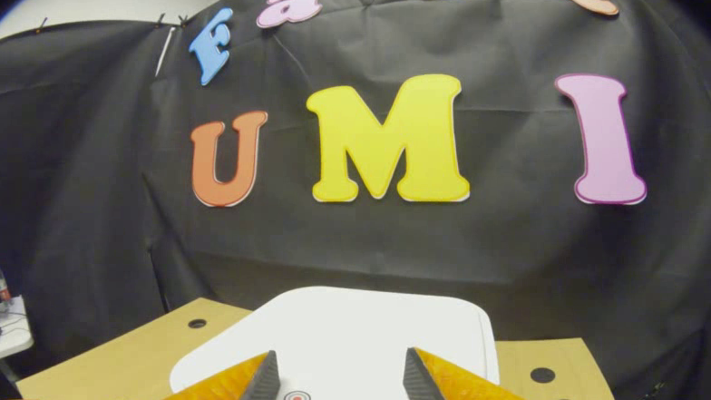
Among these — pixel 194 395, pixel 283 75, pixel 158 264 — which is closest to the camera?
pixel 194 395

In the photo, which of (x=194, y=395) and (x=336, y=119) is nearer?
(x=194, y=395)

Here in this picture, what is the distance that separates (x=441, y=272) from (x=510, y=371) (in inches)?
11.03

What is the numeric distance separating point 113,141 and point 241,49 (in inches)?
23.20

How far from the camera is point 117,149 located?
78.2 centimetres

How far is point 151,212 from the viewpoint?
2.906ft

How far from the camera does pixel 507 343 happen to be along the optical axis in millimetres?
509

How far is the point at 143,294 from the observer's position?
2.743 feet

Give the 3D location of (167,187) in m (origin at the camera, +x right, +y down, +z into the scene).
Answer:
(-0.643, -0.073, 0.849)

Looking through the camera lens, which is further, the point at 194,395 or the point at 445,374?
the point at 445,374

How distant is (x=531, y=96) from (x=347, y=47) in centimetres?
43.2

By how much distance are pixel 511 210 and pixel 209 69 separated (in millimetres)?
1005

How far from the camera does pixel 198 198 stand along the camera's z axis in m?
0.82

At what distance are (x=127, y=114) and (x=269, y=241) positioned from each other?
835 mm

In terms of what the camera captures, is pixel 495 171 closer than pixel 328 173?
Yes

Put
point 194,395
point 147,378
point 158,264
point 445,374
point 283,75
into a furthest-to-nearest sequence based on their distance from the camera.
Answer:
point 158,264, point 283,75, point 147,378, point 445,374, point 194,395

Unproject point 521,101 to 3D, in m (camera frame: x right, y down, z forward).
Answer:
(0.322, -0.232, 0.472)

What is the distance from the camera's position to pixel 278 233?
70.7 centimetres

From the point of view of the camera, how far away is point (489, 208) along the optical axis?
505 millimetres

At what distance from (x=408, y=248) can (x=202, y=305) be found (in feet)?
2.27

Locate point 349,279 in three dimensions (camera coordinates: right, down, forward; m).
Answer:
(-0.013, 0.205, 0.635)

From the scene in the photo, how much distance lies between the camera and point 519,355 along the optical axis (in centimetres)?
45.6

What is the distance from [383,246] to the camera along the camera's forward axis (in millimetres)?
603
